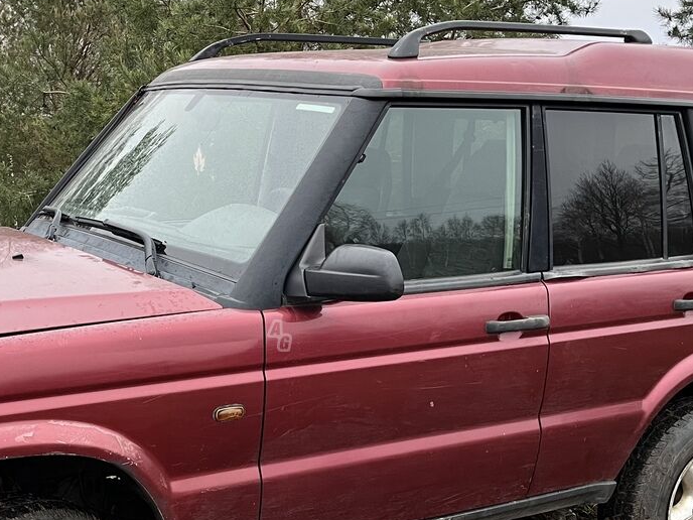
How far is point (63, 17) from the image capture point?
13452 mm

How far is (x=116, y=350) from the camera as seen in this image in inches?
102

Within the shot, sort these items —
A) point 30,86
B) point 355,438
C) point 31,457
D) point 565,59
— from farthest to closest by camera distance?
1. point 30,86
2. point 565,59
3. point 355,438
4. point 31,457

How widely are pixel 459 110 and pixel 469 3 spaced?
21.9ft

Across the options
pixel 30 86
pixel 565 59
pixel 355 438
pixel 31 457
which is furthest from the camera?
pixel 30 86

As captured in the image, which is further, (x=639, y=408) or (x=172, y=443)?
(x=639, y=408)

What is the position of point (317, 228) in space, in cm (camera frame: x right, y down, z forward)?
(-9, -9, 295)

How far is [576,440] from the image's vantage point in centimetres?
368

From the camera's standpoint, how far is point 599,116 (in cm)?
375

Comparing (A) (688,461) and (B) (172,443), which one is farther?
(A) (688,461)

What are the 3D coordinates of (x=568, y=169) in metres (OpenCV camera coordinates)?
(0.79, -0.32, 3.64)

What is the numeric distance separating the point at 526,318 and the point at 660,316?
68 cm

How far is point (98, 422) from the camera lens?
2.57m

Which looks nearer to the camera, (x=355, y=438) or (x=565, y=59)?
(x=355, y=438)

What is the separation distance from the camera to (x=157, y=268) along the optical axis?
121 inches

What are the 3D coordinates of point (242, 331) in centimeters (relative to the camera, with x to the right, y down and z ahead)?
(-30, 20, 280)

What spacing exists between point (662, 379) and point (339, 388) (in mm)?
1500

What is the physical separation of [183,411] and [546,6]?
8621 millimetres

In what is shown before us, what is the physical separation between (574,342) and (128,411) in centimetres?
167

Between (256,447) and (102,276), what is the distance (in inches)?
27.4

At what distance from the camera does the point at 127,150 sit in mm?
3798

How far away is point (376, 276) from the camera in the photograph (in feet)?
9.06

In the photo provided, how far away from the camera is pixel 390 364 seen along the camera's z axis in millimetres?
3090
